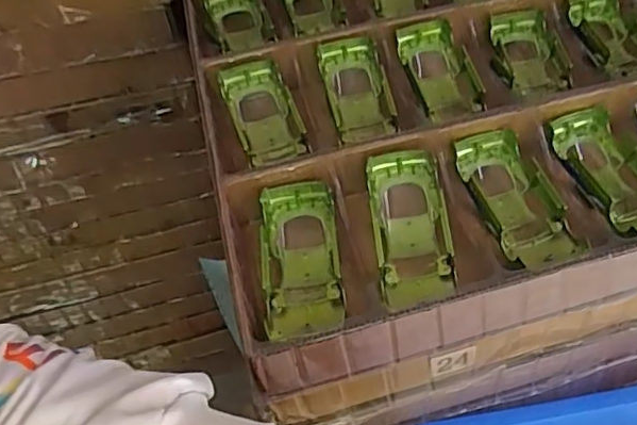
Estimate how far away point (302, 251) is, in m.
0.429
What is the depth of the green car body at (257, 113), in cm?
53.4
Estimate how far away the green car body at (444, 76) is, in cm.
55.7
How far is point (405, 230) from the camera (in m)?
0.441
